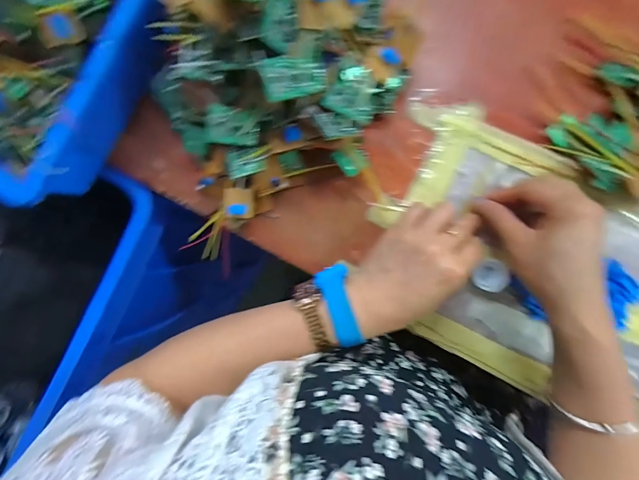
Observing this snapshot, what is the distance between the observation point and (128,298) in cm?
42.1

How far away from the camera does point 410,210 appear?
0.285 m

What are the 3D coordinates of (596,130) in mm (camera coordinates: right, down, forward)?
(260, -102, 301)

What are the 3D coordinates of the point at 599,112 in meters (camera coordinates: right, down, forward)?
(0.265, -0.121, 0.303)

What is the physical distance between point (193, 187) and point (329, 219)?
0.153 metres

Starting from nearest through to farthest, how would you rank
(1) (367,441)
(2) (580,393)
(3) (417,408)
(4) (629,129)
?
1. (1) (367,441)
2. (3) (417,408)
3. (2) (580,393)
4. (4) (629,129)

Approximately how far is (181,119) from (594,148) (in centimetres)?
40.3

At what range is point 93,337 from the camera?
389 mm

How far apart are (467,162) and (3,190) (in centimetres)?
44.9

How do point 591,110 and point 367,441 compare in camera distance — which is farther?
point 591,110

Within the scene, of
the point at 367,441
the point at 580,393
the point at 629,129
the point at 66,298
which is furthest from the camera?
the point at 66,298

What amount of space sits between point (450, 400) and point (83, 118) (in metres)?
0.432

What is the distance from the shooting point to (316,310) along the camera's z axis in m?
0.266

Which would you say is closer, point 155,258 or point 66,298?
point 155,258

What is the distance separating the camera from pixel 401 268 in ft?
0.834

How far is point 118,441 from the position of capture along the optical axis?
178 mm

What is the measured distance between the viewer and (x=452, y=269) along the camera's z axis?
24.8cm

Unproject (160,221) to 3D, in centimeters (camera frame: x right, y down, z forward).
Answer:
(-20.6, -2.4, 41.6)

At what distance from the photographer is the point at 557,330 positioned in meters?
0.247

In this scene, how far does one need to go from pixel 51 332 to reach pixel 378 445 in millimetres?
540

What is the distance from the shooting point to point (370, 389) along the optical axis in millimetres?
203

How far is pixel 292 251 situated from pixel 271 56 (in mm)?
182

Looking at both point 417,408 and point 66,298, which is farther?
point 66,298
